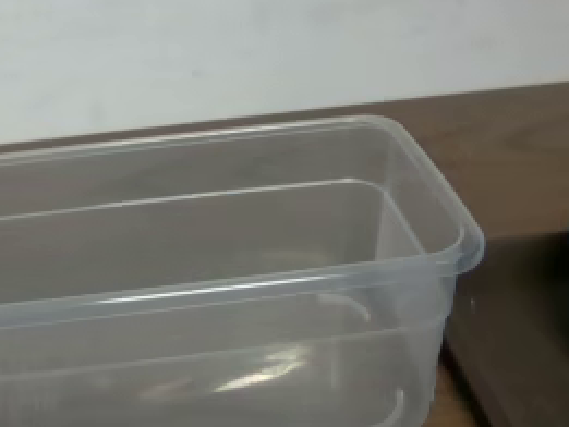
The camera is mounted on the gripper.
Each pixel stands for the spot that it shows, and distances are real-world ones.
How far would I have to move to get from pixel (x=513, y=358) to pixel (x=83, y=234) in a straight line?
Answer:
Around 22 cm.
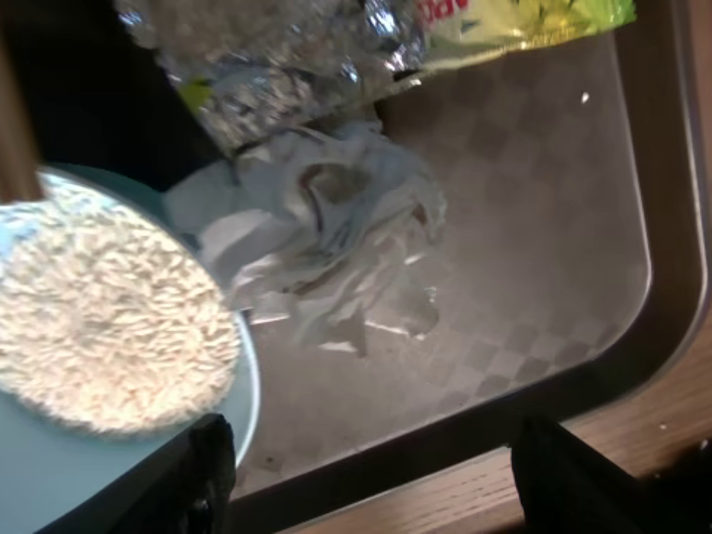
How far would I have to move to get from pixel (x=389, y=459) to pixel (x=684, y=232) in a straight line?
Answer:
Around 14 cm.
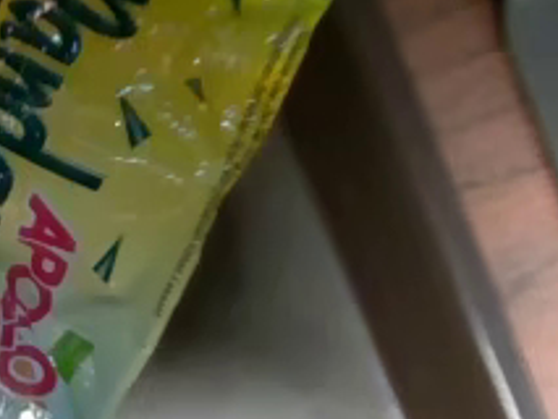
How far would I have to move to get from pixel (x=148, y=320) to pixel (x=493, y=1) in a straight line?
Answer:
Around 7 cm.
